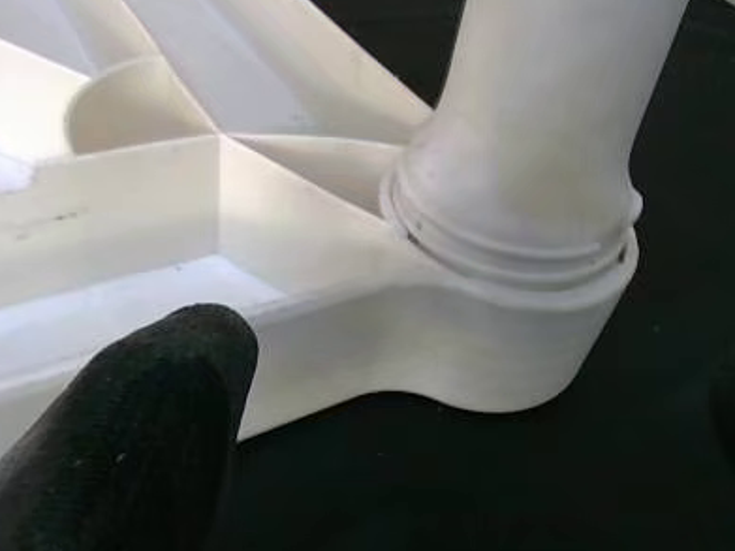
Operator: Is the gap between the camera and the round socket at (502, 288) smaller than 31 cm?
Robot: Yep.
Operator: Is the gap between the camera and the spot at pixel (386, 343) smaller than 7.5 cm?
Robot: Nope.
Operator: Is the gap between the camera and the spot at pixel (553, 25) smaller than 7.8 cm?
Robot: Nope.
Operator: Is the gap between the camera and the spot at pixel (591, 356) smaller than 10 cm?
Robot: Nope.
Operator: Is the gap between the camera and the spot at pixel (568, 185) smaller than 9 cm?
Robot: Nope.
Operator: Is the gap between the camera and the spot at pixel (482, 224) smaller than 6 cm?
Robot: Nope.
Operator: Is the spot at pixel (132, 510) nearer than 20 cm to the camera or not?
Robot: Yep.
